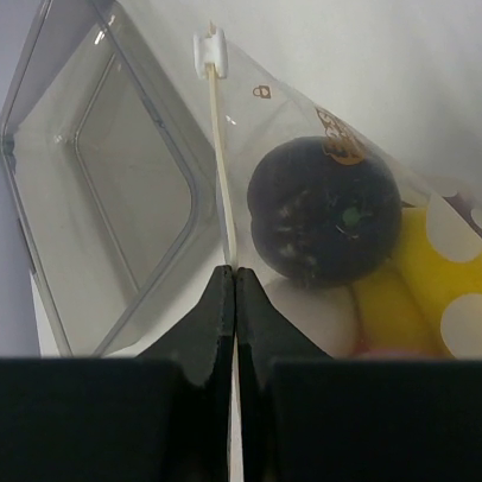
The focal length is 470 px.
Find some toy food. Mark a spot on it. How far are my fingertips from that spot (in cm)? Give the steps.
Where the fingertips would meet: at (235, 279), depth ≈ 14.9 cm
Toy food: at (324, 210), depth ≈ 16.9 cm
Ahead = object depth − fingertip depth = 16.9 − 14.9 = 2.0 cm
Right of the fingertips ≈ 3.2 cm
Down from the fingertips ≈ -2.2 cm
Distance = √(ahead² + right² + down²) = √(2.0² + 3.2² + (-2.2)²) = 4.4 cm
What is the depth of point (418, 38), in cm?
33.3
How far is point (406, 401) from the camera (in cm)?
3.2
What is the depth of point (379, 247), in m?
0.174
